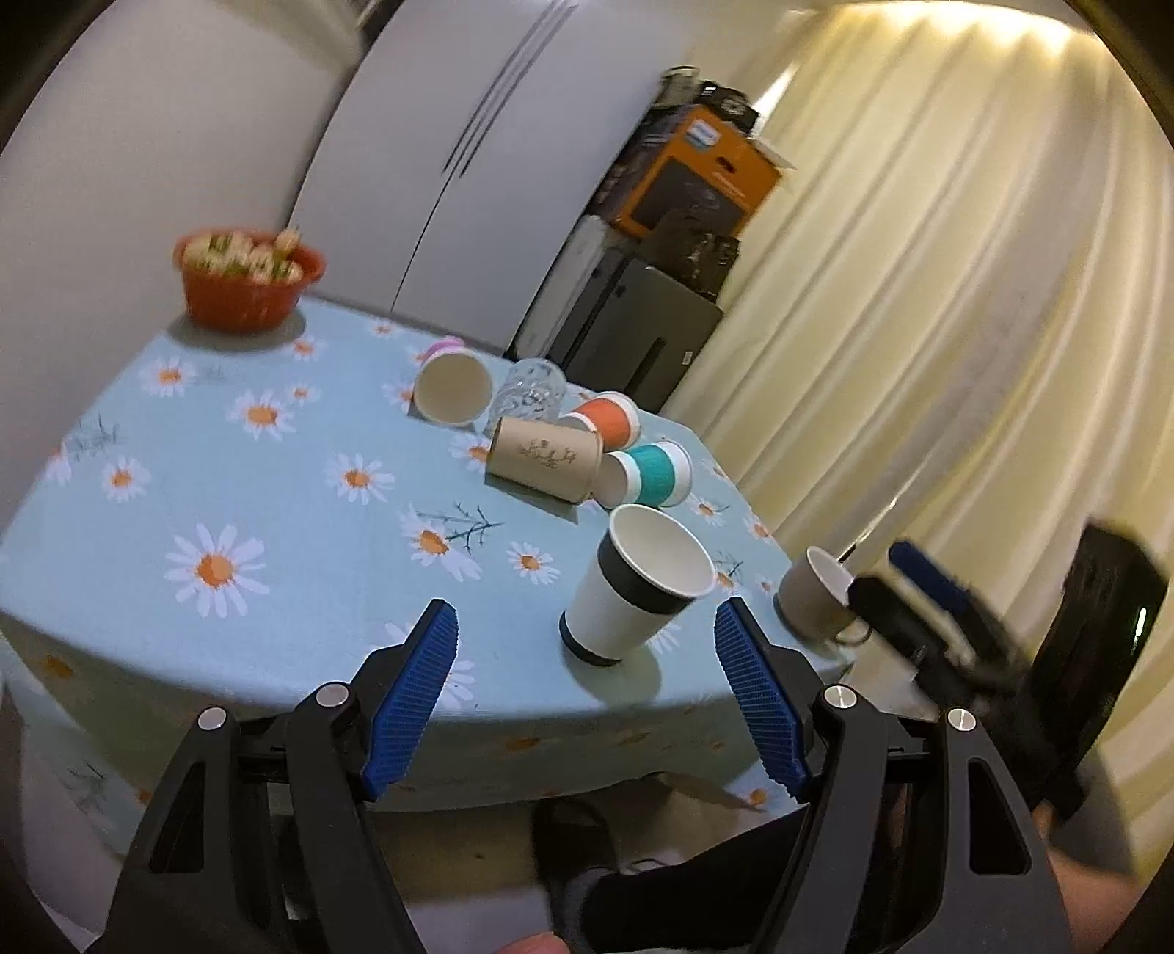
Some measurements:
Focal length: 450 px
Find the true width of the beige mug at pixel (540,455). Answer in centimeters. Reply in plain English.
Just about 5.8 centimeters.
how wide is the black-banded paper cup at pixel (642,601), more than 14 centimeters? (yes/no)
No
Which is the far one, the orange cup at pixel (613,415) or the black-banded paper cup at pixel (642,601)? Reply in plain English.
That's the orange cup.
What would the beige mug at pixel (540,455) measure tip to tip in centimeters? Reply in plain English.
It's 9.3 centimeters long.
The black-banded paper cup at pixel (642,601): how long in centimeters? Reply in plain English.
10.7 centimeters.
